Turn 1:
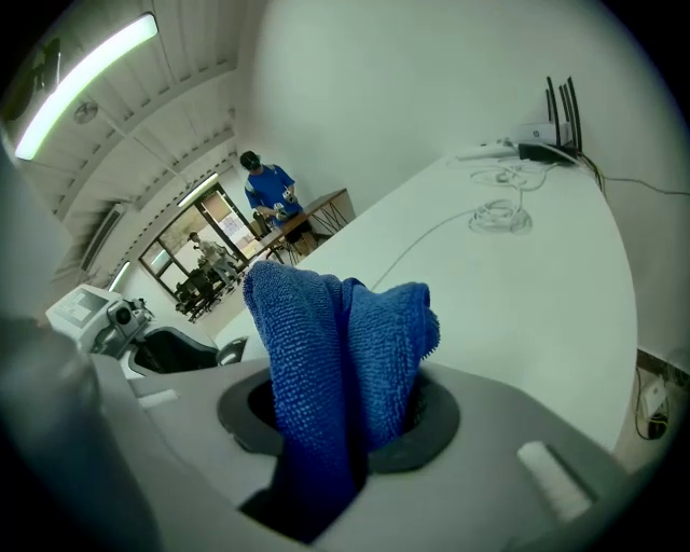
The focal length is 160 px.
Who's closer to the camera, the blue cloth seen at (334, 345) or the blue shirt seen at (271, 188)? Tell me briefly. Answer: The blue cloth, it seems.
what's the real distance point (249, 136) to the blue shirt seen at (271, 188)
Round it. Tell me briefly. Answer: roughly 1.5m
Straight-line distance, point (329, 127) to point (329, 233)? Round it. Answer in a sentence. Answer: I get 1.4m.
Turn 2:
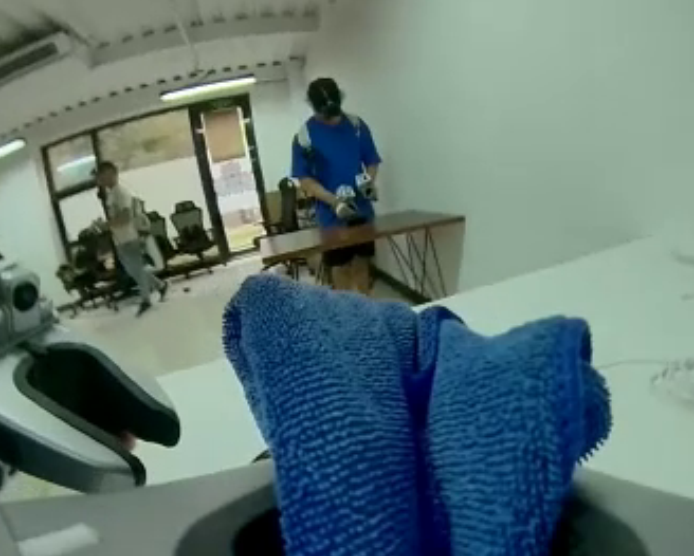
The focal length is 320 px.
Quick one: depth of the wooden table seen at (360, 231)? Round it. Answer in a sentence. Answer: Its depth is about 1.5m.
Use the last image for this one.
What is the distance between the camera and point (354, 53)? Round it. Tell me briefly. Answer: 2.2m, roughly.
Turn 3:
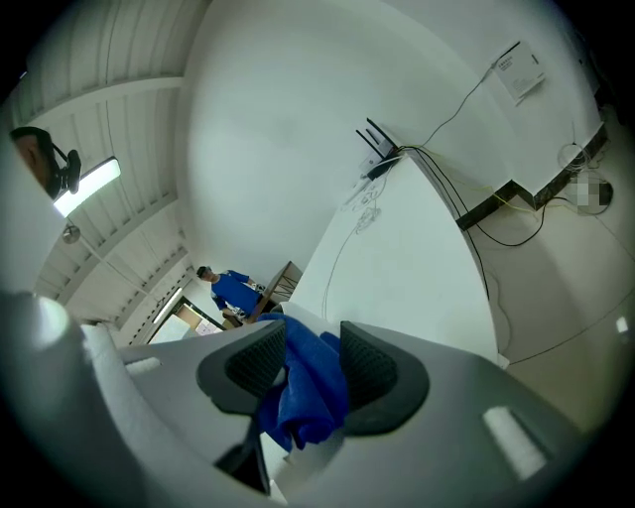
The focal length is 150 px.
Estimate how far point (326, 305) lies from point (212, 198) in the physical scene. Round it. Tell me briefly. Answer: About 1.8m, straight-line.
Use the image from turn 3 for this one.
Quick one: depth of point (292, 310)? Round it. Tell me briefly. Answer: Looks like 0.2m.
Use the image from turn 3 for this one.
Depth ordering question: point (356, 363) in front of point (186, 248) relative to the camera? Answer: Yes.
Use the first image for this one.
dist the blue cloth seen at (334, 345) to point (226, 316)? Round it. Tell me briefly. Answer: Somewhere around 3.1m.
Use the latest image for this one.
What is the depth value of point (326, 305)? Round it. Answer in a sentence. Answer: I'd estimate 0.3m.
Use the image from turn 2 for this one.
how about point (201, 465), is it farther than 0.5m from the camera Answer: No.
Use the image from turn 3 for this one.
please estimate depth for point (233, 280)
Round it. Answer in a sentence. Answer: I'd estimate 1.8m.
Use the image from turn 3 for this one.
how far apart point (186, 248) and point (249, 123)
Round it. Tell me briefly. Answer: Looks like 3.3m.
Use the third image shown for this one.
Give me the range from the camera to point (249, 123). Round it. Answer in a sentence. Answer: It's about 0.8m away.
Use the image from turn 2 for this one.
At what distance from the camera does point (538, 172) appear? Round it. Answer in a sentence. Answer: It's about 1.0m away.
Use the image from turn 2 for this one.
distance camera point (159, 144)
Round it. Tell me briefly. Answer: 4.1m or so.
